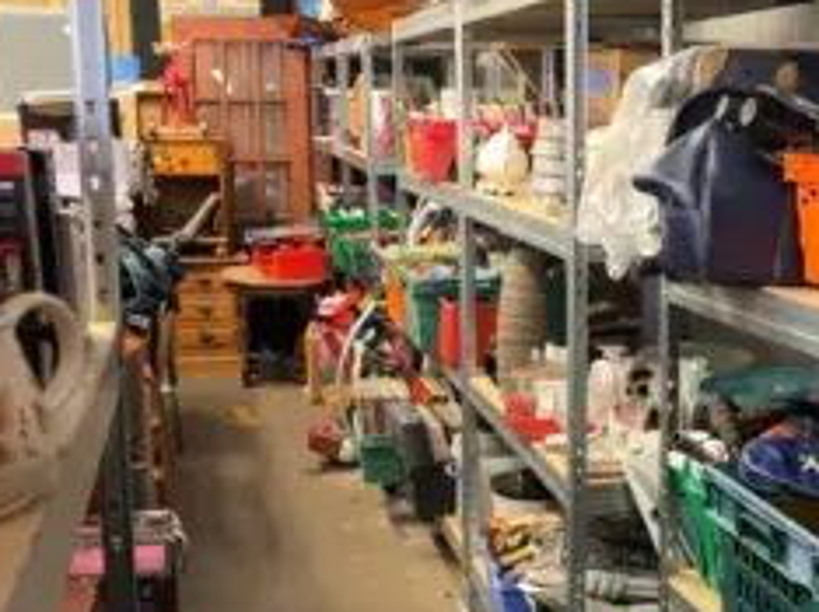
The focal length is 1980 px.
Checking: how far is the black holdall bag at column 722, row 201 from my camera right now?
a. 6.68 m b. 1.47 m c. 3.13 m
c
